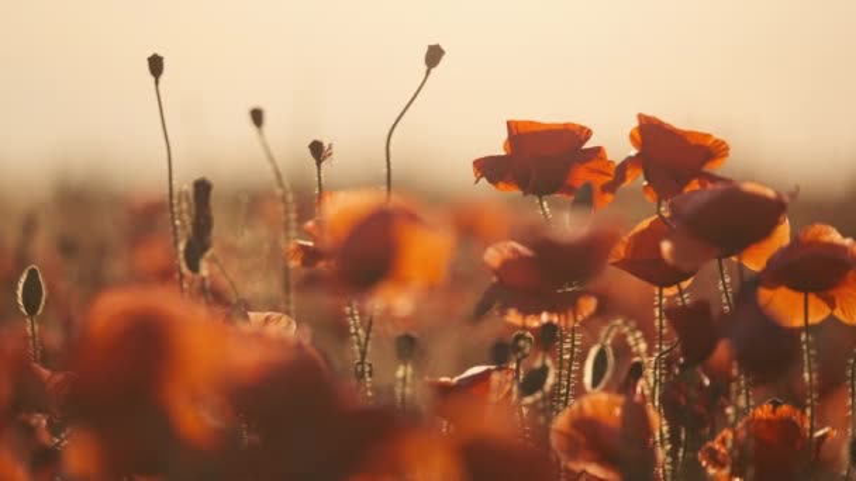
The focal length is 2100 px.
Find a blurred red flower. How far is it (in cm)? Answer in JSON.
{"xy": [548, 161], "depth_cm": 95.3}
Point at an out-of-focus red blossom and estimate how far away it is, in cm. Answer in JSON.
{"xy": [380, 246], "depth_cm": 72.5}
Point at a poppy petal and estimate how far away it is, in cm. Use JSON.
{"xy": [545, 138], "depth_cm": 95.9}
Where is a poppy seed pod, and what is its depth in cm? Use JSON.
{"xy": [31, 291], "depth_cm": 91.4}
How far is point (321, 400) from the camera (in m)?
0.641
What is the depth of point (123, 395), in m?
0.627
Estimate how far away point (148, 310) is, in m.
0.623
